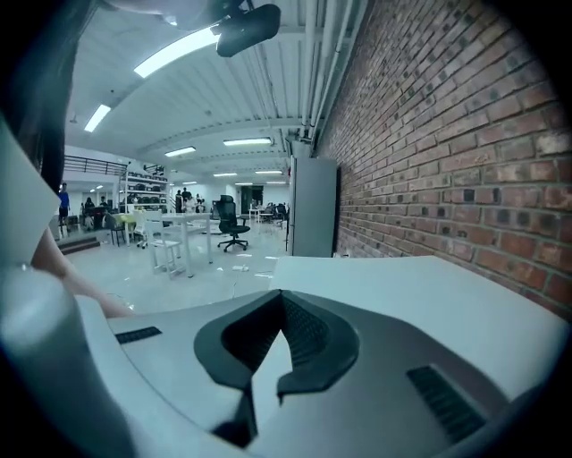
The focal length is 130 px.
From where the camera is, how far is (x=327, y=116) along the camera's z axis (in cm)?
195.0

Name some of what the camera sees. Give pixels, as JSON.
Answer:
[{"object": "brick wall", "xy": [447, 134]}]

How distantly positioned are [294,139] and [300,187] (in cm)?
233.5

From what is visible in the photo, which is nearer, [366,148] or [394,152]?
[394,152]

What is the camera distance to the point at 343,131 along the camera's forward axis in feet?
4.404

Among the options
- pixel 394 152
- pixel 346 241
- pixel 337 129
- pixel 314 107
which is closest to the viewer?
pixel 394 152

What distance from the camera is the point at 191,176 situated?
385.4cm

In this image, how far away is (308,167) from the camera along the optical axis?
1.523 meters

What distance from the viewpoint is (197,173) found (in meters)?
3.864

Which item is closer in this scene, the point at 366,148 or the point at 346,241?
the point at 366,148

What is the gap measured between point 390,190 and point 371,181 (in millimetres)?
240

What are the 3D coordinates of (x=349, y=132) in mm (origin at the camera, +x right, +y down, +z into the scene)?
(688, -993, 1198)

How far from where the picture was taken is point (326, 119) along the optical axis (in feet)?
6.698

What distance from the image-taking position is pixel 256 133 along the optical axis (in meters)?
3.010

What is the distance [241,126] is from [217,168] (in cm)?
183.2

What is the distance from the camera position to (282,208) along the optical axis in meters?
4.175

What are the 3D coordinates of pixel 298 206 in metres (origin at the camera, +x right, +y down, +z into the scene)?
(0.169, -0.231, 1.589)

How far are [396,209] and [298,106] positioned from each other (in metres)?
2.756
